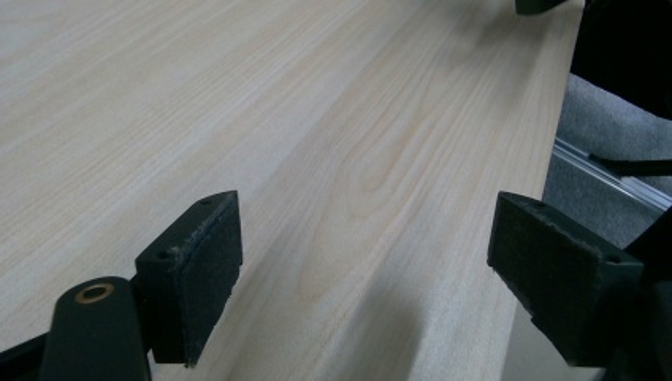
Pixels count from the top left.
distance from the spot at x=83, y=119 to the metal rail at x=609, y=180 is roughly 151 cm
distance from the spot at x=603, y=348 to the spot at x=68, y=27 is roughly 22 cm
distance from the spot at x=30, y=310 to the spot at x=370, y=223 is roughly 11 cm
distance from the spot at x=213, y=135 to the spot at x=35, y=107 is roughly 7 cm
